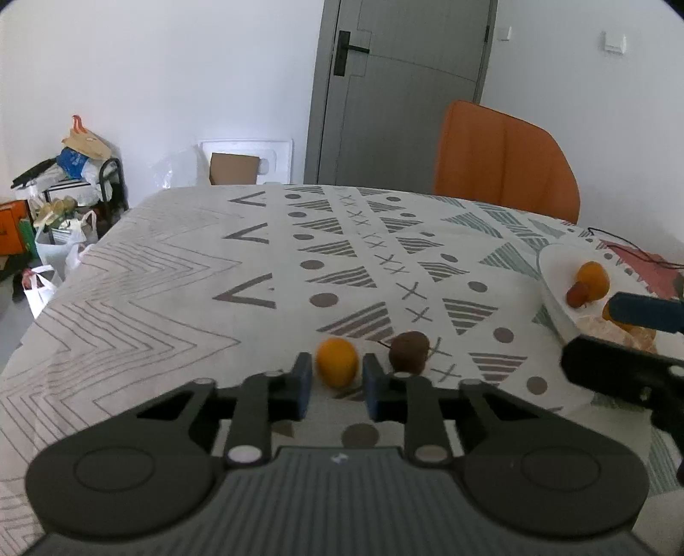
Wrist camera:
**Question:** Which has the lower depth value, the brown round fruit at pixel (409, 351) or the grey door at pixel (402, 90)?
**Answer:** The brown round fruit is nearer the lens.

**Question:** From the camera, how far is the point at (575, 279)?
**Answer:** Around 26.2 centimeters.

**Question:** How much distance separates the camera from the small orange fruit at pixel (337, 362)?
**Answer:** Approximately 15.3 centimeters.

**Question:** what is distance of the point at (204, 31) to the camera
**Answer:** The camera is 102.6 centimeters from the point at (204, 31).

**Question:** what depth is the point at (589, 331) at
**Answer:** Somewhere near 20.2 centimeters.

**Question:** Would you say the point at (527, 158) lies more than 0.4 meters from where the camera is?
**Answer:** yes

